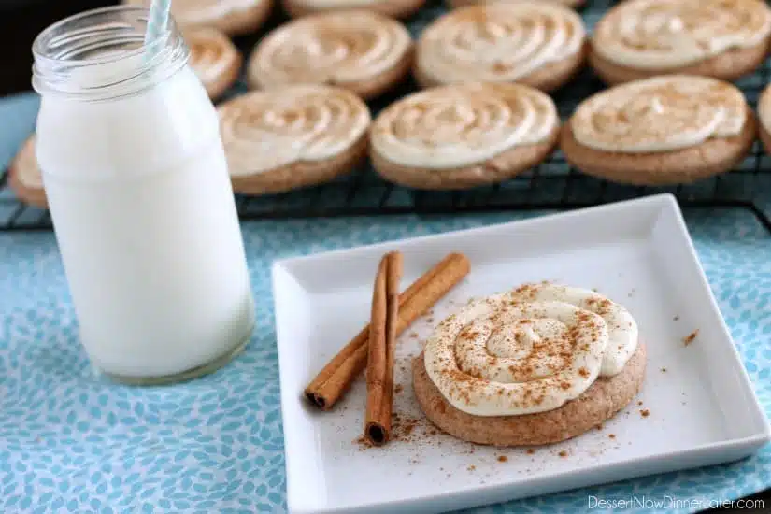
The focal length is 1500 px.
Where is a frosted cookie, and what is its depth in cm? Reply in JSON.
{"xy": [530, 366], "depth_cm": 49.3}
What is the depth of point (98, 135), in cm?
51.3
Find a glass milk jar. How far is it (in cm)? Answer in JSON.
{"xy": [139, 200], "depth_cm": 52.6}
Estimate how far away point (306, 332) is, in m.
0.56
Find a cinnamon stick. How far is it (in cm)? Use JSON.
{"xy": [381, 349], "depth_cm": 53.2}
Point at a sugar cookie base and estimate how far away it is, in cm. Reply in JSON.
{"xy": [537, 422], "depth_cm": 48.3}
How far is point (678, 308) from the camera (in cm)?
54.2
